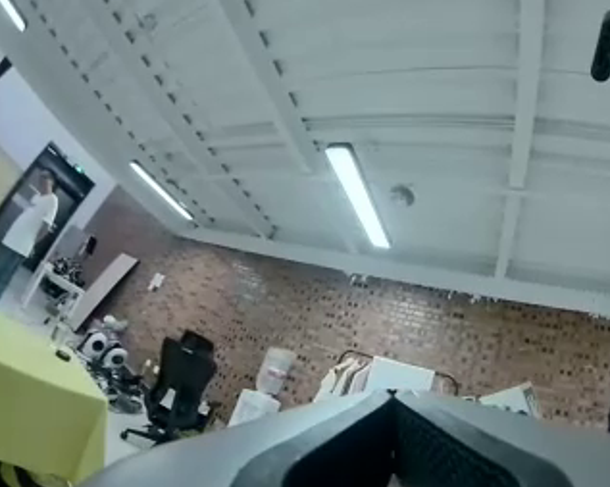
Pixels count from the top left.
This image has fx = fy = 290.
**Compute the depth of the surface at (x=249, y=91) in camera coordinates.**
Around 2.40 m.

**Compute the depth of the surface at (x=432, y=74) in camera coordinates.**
Around 1.51 m.

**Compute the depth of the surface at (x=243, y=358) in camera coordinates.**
Around 3.46 m.

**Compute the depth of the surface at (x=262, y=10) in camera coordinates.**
Around 1.71 m.

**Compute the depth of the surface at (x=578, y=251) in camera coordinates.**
Around 1.93 m.

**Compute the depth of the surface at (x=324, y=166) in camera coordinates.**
Around 2.74 m.

